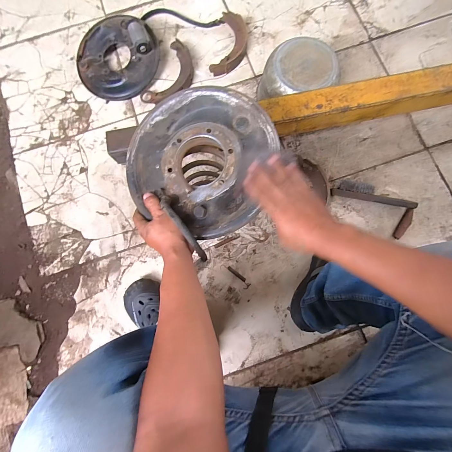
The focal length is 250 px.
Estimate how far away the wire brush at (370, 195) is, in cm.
71.0
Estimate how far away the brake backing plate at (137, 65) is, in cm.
77.4
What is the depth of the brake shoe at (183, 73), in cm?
78.9
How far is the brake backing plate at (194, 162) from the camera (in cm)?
43.5
